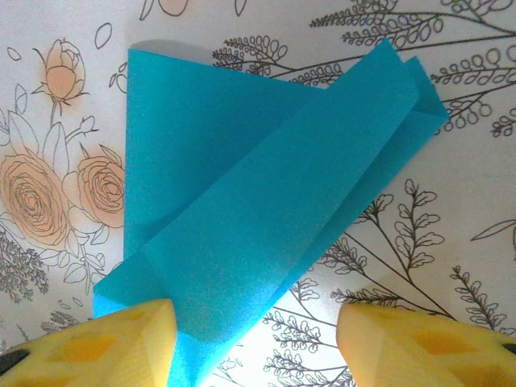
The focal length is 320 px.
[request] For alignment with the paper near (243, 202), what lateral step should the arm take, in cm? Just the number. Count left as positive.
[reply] +0.6
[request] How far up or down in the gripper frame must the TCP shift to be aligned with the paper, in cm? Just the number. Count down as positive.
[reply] -3.5
